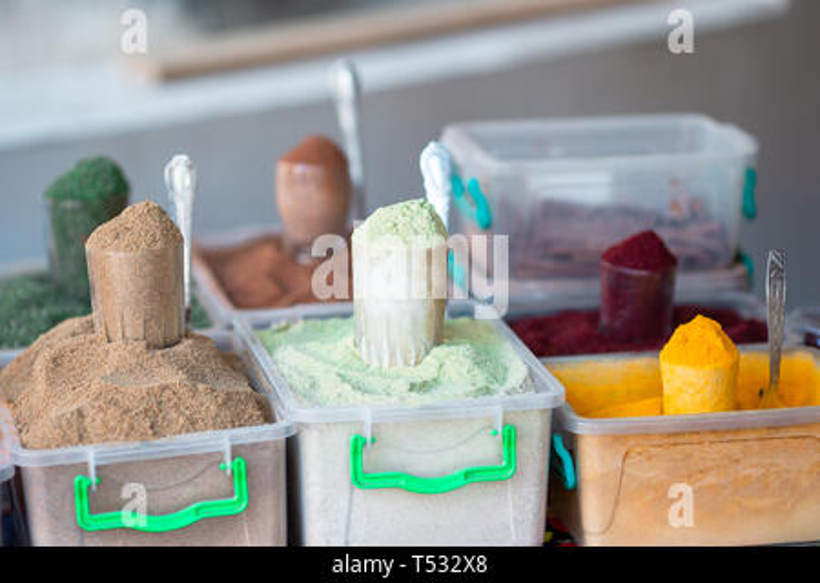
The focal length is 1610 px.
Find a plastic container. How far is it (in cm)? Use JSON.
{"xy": [418, 461], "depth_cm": 113.6}
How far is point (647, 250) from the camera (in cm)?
138.9
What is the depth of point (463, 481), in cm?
113.4
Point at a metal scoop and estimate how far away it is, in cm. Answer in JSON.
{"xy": [775, 325], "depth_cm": 127.2}
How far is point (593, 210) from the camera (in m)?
1.564
